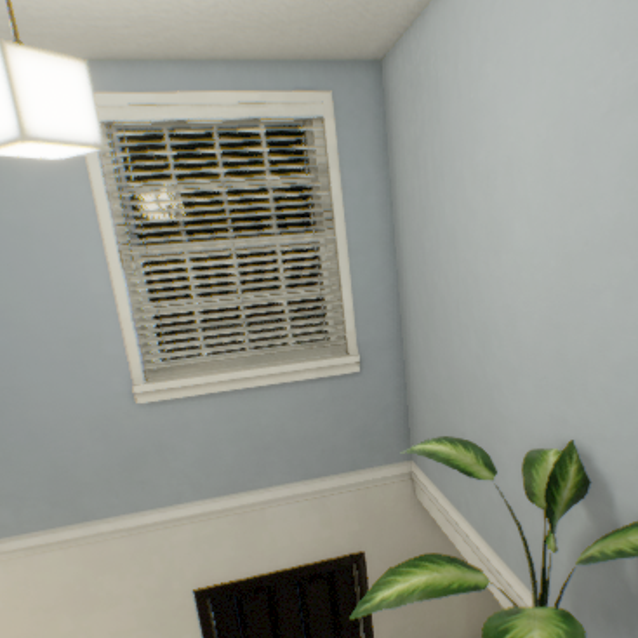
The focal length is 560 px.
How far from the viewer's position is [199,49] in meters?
3.03

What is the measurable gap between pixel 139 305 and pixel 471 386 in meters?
1.91

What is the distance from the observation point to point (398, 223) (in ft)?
10.9

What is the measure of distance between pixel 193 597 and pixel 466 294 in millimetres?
2606

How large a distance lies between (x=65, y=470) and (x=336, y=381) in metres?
1.62

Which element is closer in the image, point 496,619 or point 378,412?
point 496,619

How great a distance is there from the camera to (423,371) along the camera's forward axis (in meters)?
3.18

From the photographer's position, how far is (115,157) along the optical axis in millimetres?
3296

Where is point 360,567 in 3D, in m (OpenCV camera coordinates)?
(0.29, 1.72, 3.63)

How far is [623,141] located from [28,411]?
3.14 m

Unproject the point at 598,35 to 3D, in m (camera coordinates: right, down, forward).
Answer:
(0.73, -0.72, 1.45)

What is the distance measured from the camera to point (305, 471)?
11.6ft

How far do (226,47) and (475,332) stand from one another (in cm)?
187

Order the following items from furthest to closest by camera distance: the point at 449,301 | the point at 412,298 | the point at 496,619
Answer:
the point at 412,298, the point at 449,301, the point at 496,619

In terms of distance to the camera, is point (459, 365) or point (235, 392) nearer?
point (459, 365)

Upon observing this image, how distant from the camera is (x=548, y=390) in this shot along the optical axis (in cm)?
183

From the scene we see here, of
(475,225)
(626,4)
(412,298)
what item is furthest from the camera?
(412,298)

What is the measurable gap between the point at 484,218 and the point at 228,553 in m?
2.61

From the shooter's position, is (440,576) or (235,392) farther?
(235,392)

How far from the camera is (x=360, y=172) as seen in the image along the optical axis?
3.38m

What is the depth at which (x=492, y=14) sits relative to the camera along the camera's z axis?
201cm

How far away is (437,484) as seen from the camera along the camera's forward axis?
10.3 ft

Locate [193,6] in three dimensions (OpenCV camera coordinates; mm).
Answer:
(-472, -1232, 2520)
